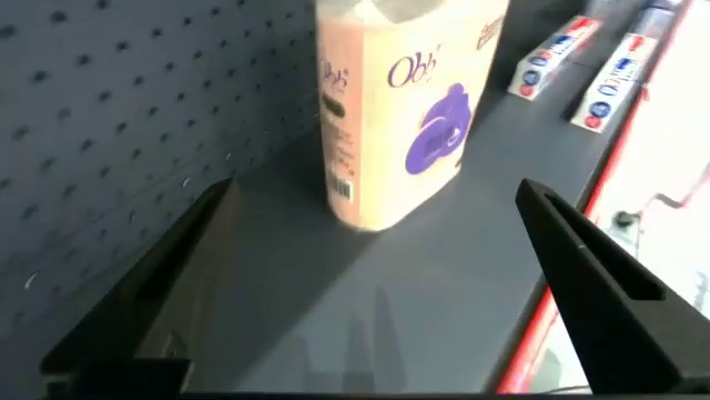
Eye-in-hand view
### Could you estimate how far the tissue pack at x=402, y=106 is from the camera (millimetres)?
Around 244 mm.

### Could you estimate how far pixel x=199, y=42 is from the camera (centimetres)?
It's about 28.9 cm away.

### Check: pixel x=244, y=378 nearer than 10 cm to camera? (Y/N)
N

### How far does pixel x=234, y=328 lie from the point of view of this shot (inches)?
11.2 in or so.

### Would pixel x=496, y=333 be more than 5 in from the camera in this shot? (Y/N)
Y

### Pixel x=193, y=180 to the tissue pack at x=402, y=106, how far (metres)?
Somewhere around 0.211 m.

